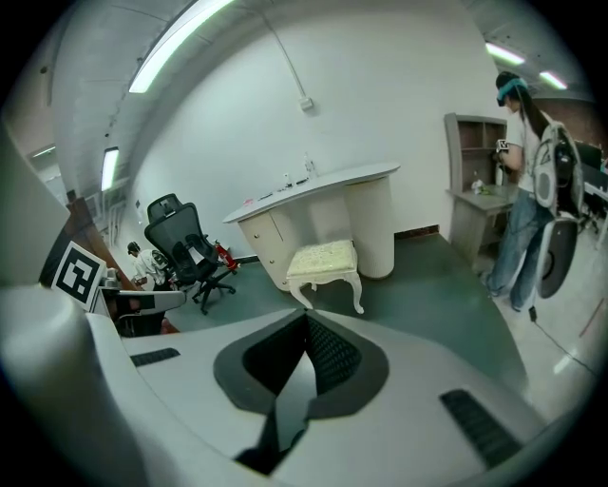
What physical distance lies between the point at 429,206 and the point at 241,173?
181.3 centimetres

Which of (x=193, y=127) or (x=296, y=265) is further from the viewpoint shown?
(x=193, y=127)

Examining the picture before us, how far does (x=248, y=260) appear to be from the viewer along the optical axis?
6.325 feet

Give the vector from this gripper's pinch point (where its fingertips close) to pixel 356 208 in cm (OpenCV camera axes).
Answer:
(31.8, -24.5, 71.4)

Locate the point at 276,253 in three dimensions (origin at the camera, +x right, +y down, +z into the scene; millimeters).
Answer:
(-198, 90, 1010)

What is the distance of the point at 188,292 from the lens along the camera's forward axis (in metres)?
1.835

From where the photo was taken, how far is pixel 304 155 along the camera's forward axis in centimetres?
108.8

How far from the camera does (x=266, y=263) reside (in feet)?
3.554

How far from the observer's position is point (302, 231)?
4.851 ft

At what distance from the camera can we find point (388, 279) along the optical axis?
1001mm

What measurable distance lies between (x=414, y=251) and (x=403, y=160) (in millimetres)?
788

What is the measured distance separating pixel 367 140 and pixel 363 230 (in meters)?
0.721

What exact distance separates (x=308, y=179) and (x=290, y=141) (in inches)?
14.02

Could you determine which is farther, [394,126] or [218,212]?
[218,212]

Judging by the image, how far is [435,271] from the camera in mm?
866

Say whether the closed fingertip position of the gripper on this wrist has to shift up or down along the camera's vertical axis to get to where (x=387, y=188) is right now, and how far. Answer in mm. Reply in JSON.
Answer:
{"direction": "up", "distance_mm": 346}

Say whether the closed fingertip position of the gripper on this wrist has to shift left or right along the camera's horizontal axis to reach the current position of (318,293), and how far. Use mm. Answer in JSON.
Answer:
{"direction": "right", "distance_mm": 120}

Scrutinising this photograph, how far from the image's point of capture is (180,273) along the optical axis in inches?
44.89

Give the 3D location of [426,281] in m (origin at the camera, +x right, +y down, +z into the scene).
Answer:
(0.886, 0.293, 0.846)

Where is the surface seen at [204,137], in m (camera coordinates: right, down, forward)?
(-1.062, -1.099, 1.146)

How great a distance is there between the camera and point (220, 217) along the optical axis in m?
1.616

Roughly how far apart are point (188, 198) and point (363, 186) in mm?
2102

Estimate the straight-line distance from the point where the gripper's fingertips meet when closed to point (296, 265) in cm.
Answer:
68.2

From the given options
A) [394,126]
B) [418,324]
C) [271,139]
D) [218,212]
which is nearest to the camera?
[418,324]

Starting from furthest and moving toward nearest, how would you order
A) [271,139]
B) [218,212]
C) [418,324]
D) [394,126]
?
1. [218,212]
2. [271,139]
3. [394,126]
4. [418,324]

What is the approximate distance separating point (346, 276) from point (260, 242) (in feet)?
1.962

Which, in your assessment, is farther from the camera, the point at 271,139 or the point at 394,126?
the point at 271,139
